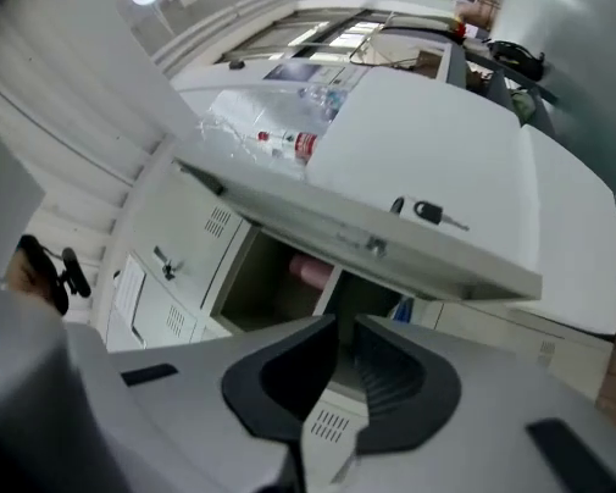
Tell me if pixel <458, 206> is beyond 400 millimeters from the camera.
nope
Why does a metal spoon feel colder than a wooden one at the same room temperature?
Metal conducts heat away from your hand faster than wood does.
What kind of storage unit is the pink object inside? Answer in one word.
Locker
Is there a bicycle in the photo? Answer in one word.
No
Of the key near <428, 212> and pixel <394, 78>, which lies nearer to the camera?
Should be the key near <428, 212>.
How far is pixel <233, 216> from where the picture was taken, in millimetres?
It's roughly 451 millimeters from the lens.
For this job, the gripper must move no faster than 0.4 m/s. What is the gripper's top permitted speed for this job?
0.4 m/s
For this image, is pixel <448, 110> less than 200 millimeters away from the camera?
nope
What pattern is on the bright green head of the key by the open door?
The head of that key is black, not bright green.
